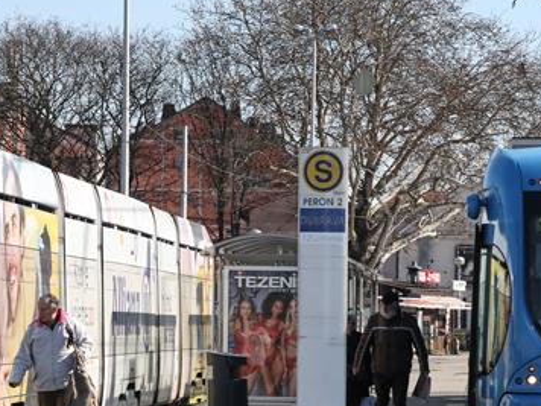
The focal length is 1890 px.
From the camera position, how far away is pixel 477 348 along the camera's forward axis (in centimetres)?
1838

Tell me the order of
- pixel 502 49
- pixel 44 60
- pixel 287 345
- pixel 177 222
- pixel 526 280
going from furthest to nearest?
pixel 44 60, pixel 502 49, pixel 177 222, pixel 287 345, pixel 526 280

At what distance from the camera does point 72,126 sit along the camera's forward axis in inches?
2927

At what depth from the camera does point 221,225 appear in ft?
239

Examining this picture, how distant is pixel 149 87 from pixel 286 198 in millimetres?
11745

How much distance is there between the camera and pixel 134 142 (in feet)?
247

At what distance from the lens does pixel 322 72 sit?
61074mm

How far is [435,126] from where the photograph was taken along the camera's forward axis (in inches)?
2403

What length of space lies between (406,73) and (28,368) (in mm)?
43669

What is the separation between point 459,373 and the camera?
60.5 metres

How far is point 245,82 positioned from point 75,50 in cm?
1431

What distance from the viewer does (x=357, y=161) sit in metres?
62.5

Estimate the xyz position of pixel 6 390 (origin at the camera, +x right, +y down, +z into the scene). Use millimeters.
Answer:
(-2754, 1952, 19633)

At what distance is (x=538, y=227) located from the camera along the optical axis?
17694 millimetres

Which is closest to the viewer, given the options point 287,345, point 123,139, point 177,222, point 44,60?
point 287,345

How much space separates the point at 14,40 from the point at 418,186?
1877cm

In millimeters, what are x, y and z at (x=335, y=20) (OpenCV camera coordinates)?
(2055, -5807, 60367)

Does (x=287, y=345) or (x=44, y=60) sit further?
(x=44, y=60)

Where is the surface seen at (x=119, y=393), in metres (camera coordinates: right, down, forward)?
(-2.10, 2.64, 26.19)

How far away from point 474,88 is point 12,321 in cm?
4197

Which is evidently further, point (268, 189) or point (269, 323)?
point (268, 189)

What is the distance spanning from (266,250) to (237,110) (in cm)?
3380

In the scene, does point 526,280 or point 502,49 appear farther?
point 502,49
